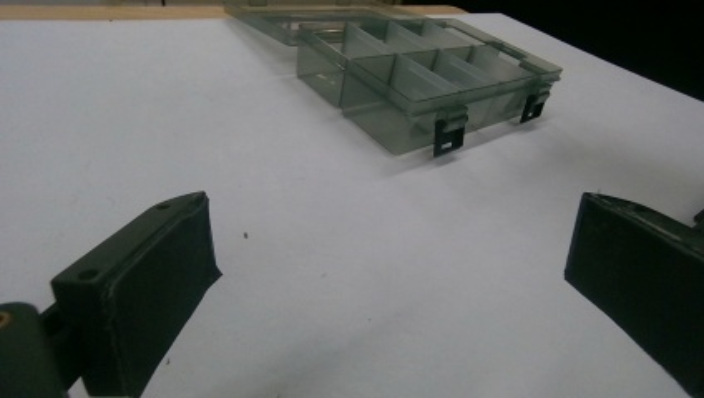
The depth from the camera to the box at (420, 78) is 25.8 centimetres.
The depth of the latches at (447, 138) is 24.0 centimetres.
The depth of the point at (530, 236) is 21.0 centimetres.
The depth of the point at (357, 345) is 14.3 centimetres.
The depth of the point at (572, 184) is 26.1 centimetres.
